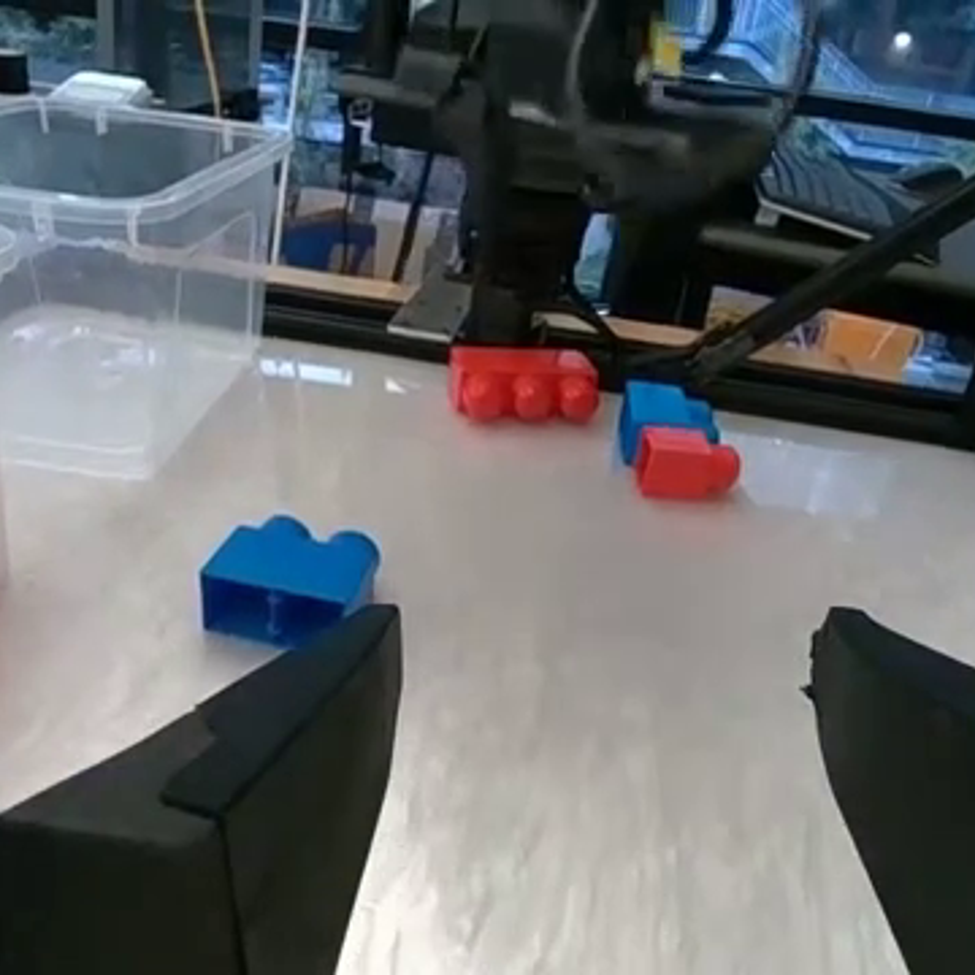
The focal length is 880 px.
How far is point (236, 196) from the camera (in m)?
0.498
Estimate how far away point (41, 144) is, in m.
0.551
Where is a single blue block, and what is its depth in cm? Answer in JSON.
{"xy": [288, 575], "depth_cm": 35.5}
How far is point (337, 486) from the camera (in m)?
0.477
